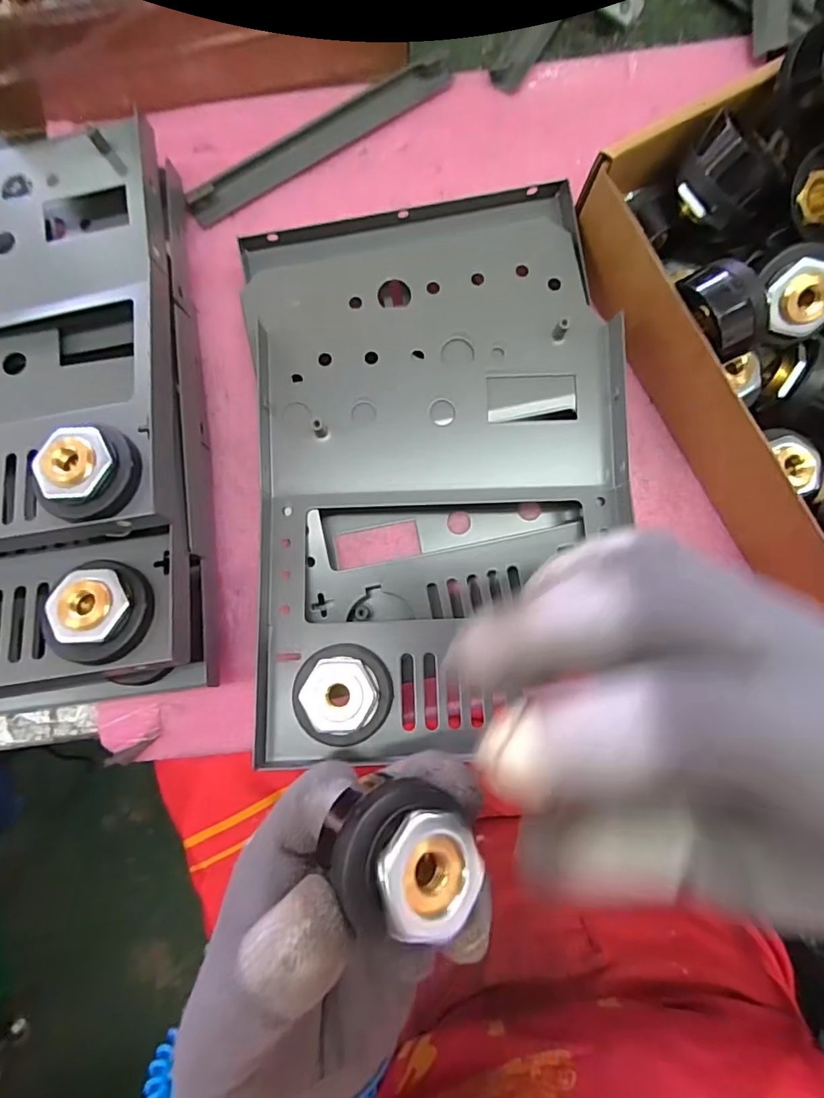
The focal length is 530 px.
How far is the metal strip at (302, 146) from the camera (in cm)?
26.0
